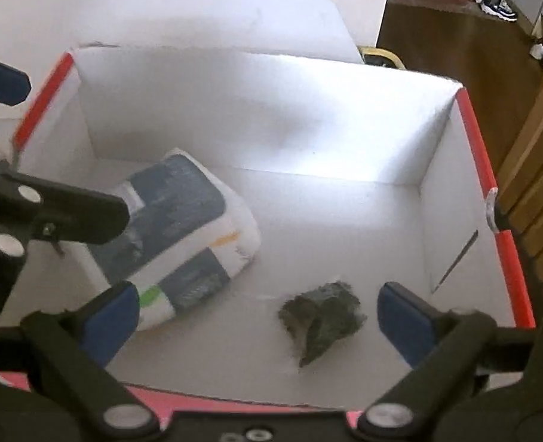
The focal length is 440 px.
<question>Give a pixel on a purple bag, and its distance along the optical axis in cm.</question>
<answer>I'd need a view that shows the purple bag, and this one doesn't.</answer>
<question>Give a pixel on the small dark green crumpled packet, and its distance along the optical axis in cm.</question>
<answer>(324, 314), 25.2cm</answer>
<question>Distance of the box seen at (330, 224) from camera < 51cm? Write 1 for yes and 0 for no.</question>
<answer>1</answer>
